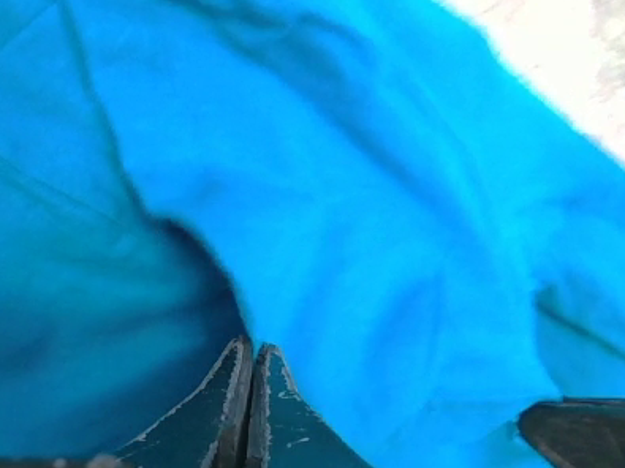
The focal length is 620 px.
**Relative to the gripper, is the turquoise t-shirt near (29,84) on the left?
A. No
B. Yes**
B

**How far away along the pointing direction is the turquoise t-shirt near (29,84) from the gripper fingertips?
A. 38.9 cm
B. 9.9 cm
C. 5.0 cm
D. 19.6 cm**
C

